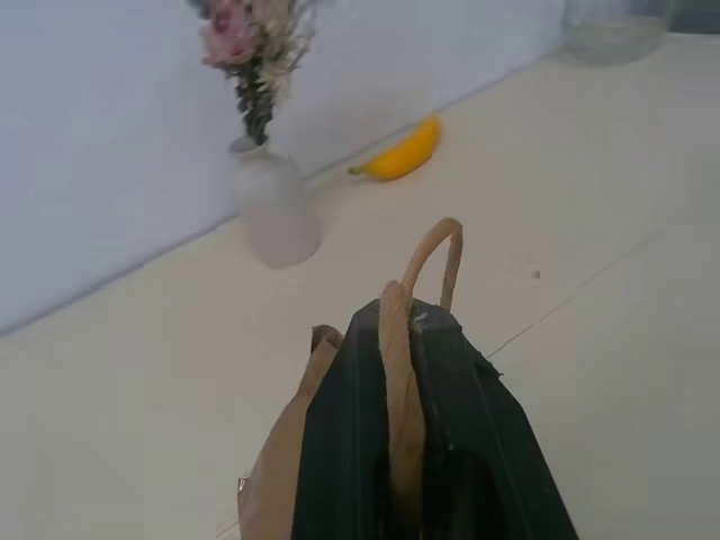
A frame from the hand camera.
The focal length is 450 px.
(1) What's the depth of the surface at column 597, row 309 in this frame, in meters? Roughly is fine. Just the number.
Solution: 0.37
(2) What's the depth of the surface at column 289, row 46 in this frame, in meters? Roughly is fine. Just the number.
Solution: 0.38
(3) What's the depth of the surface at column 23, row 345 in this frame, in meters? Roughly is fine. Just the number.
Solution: 0.53
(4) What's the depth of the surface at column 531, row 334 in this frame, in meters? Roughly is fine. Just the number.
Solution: 0.36
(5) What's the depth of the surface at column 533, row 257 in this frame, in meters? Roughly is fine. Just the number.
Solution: 0.43
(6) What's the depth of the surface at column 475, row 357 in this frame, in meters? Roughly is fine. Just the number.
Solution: 0.07
